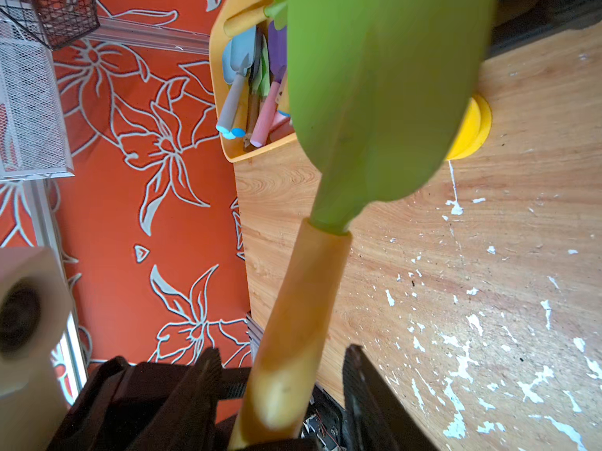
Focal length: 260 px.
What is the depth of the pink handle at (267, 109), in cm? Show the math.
True size ≈ 10.5 cm
Edge pixels: (256, 146), (277, 82)
Apparent size = √((277 - 256)² + (146 - 82)²) = 67 px
Distance from the camera = focal length × true size / apparent size = 260 × 10.5 / 67 = 40.7 cm
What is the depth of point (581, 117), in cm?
18.1
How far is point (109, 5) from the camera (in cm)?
54.1
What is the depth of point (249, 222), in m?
0.690
